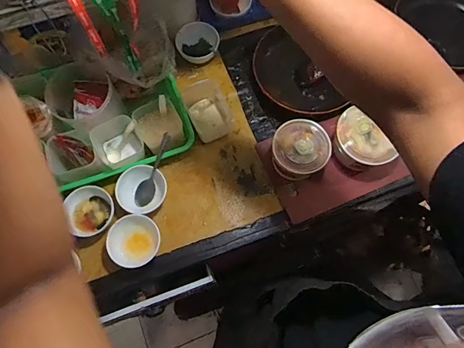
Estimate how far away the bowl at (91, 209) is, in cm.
67.6
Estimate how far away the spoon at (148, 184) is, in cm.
67.9
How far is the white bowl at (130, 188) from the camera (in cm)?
69.0
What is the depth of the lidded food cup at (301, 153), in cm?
70.5
